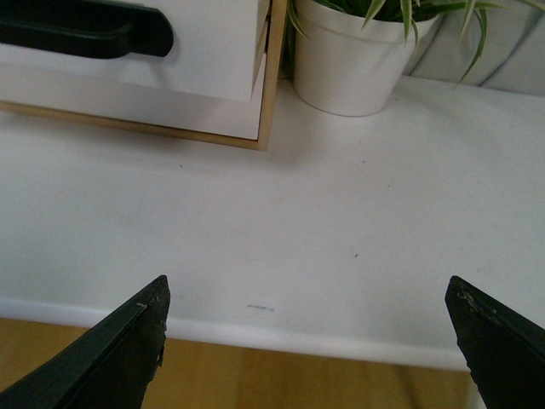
wrist-cam TCP alignment to the drawer at (214, 51) = left by 46 mm / up by 49 mm
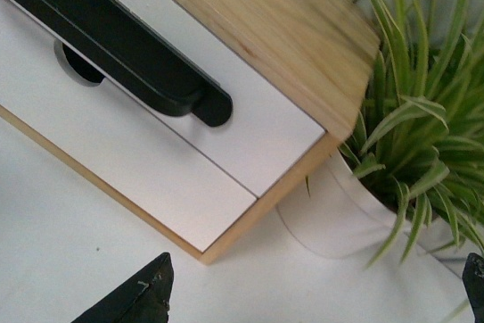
wrist-cam TCP alignment to the handle at (131, 45) = left by 99 mm / up by 35 mm
